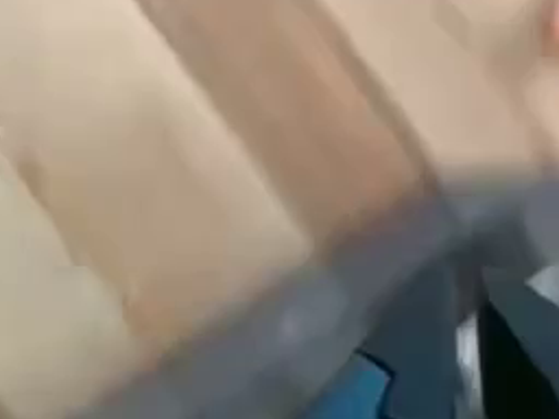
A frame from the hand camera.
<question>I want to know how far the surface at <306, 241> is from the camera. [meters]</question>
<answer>0.21</answer>
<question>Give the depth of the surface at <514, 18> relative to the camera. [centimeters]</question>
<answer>22</answer>
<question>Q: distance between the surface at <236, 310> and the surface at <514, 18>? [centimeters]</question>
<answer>13</answer>
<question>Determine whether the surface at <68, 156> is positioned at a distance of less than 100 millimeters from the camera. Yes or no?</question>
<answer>No.</answer>
